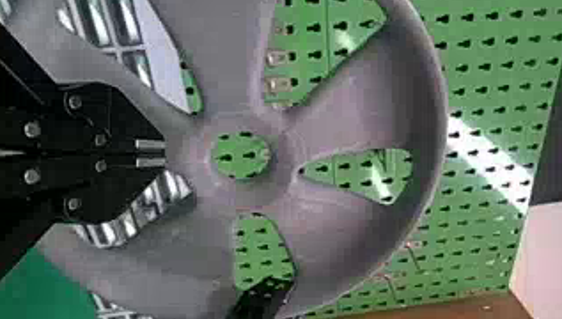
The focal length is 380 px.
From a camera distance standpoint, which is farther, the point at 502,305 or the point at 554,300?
the point at 554,300

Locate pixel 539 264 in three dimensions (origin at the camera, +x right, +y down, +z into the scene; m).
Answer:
(0.799, 0.327, 1.112)

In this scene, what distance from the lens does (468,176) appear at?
33.75 inches

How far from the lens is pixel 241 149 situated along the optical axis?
80.5 cm

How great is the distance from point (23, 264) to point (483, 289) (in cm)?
106.7

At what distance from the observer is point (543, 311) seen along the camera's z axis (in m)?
1.212

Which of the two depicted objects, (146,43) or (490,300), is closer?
(146,43)

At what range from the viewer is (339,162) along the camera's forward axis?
0.827m

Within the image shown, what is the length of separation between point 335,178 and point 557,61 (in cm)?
52.5

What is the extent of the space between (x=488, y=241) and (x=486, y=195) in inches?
5.99

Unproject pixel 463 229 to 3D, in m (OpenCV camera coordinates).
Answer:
(0.461, 0.177, 0.929)

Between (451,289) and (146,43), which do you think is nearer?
(146,43)

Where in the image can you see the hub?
(284, 156)

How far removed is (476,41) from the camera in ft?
2.343

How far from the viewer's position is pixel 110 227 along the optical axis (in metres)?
0.687

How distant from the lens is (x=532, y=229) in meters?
1.047

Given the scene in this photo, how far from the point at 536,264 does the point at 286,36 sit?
1038 millimetres

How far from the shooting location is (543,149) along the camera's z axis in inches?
36.01
